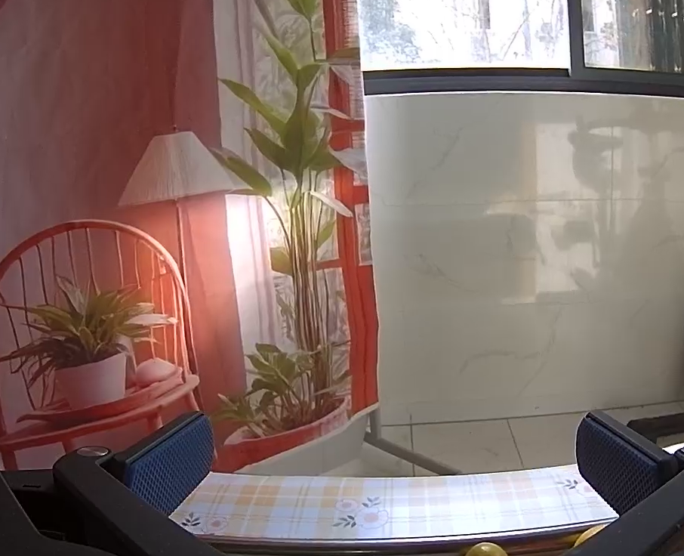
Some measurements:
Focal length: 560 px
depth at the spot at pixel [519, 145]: 1.47 m
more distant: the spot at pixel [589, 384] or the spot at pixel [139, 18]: the spot at pixel [589, 384]
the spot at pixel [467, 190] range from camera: 1.51 m
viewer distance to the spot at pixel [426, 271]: 1.58 m
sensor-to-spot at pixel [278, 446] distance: 1.26 m
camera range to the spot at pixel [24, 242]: 0.85 m
